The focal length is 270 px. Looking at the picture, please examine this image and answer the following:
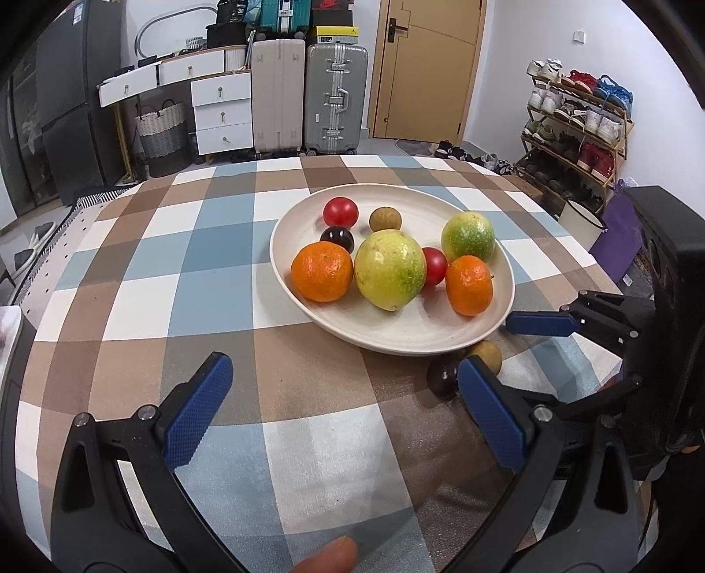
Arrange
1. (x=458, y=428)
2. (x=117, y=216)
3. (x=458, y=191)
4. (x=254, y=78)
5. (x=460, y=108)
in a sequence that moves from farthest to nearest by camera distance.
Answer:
1. (x=460, y=108)
2. (x=254, y=78)
3. (x=458, y=191)
4. (x=117, y=216)
5. (x=458, y=428)

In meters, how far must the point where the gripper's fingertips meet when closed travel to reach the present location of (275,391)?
0.07

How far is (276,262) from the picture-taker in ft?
0.74

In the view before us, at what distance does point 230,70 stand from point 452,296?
1757mm

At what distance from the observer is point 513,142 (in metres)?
1.79

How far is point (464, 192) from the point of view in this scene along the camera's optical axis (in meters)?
0.43

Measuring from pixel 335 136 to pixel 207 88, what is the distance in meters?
0.92

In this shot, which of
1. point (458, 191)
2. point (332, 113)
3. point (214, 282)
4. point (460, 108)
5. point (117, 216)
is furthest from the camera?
point (460, 108)

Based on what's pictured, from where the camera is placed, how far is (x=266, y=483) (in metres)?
0.12

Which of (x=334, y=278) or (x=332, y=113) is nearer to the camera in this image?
(x=334, y=278)

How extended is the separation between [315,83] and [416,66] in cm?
114.8

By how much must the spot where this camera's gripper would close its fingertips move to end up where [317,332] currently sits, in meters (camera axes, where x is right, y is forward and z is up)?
(-0.022, 0.078, -0.009)

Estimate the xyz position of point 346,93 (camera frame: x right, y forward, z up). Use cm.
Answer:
(0.9, 138.5, 112.1)

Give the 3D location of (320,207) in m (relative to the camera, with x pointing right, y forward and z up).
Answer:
(-0.028, 0.296, 0.078)

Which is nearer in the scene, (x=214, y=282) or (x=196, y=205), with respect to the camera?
(x=214, y=282)

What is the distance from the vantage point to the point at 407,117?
2.16 meters

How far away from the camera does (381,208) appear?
0.930 ft

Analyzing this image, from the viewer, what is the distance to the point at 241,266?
256mm

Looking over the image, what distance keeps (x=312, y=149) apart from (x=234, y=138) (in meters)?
0.54

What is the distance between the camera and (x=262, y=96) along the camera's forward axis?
134.7 cm

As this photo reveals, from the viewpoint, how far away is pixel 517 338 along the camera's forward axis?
217mm

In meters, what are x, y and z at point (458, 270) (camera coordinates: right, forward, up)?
(0.092, 0.207, 0.005)

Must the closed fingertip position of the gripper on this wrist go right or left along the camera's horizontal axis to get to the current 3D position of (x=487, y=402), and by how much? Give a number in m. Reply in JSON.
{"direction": "right", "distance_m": 0.049}

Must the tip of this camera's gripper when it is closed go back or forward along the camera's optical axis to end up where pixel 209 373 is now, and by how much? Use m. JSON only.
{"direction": "back", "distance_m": 0.045}

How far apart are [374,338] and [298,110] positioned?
1696 millimetres

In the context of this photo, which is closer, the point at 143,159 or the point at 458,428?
the point at 458,428

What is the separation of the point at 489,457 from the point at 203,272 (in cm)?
29.6
